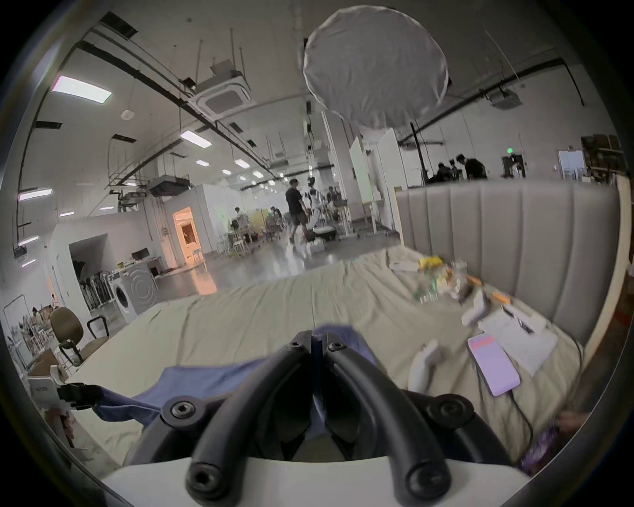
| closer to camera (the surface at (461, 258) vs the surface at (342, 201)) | The surface at (461, 258) |
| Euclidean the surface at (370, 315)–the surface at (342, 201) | 3.79 meters |
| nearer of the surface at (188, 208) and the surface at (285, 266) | The surface at (285, 266) |
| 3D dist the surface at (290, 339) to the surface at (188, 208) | 8.10 meters |
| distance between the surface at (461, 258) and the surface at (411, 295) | 0.27 meters |
